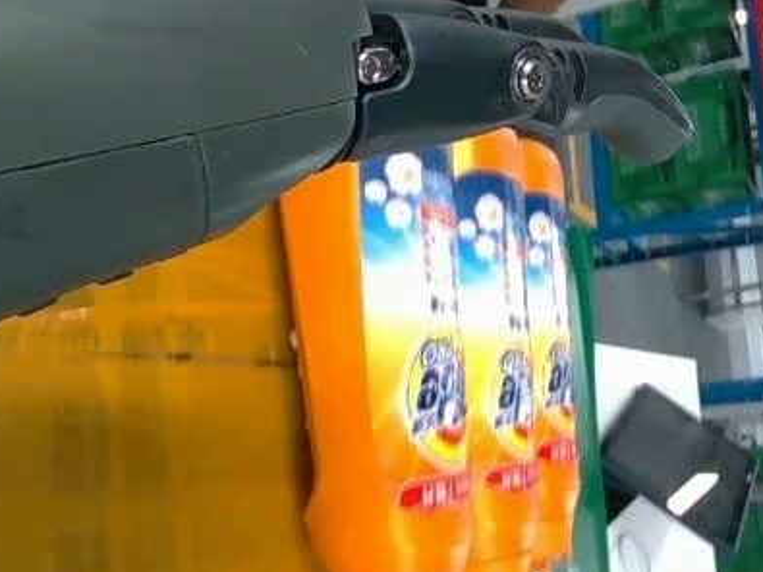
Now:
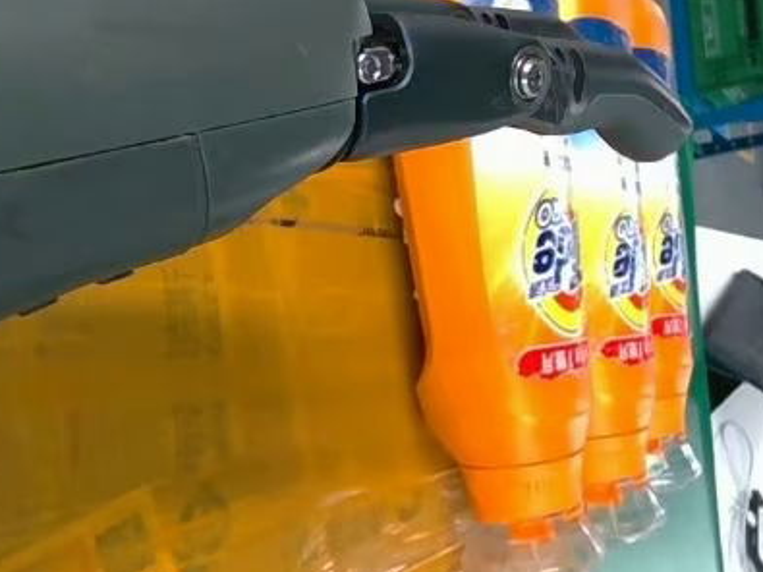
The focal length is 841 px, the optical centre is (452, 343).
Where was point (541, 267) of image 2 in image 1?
[425, 404]
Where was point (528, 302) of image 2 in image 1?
[410, 438]
